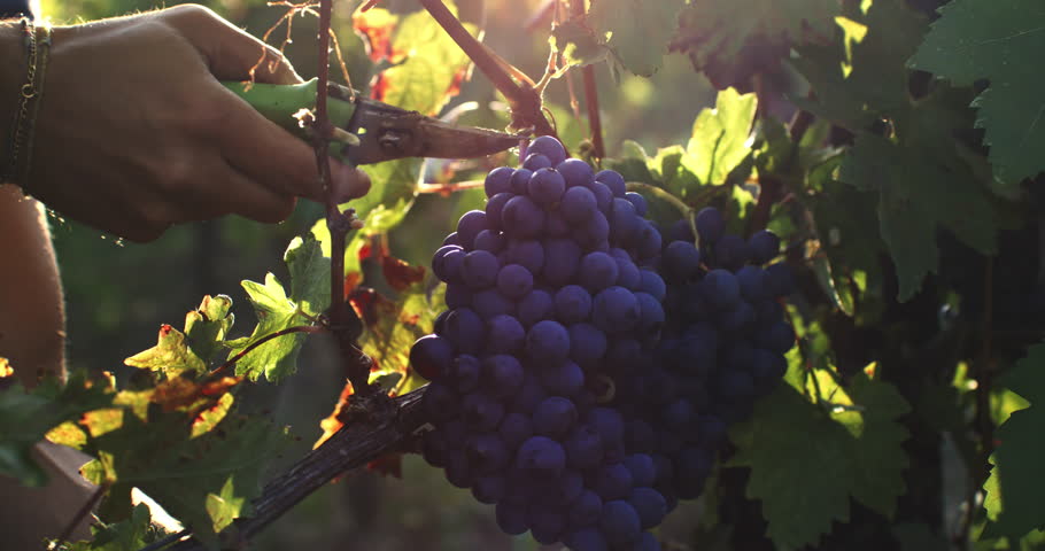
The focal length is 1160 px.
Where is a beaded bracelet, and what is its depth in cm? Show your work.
Position in the image: (29, 102)
Edges: (15, 183), (38, 26)
Size in the image = sqrt((38 - 15)^2 + (183 - 26)^2) = 159 px
Physical size: about 5.8 cm
Depth = focal length * physical size / size in the image = 1160 * 5.8 / 159 = 42.3 cm
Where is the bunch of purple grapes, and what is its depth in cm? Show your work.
Position in the image: (707, 350)
Edges: (668, 504), (740, 238)
Size in the image = sqrt((740 - 668)^2 + (504 - 238)^2) = 276 px
Physical size: about 11.4 cm
Depth = focal length * physical size / size in the image = 1160 * 11.4 / 276 = 47.9 cm
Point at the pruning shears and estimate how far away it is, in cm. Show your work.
Position in the image: (371, 125)
Edges: (224, 84), (513, 146)
Size in the image = sqrt((513 - 224)^2 + (146 - 84)^2) = 296 px
Physical size: about 11.9 cm
Depth = focal length * physical size / size in the image = 1160 * 11.9 / 296 = 46.6 cm
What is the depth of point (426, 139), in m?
0.464
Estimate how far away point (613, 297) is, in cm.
42.3
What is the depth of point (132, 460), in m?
0.387
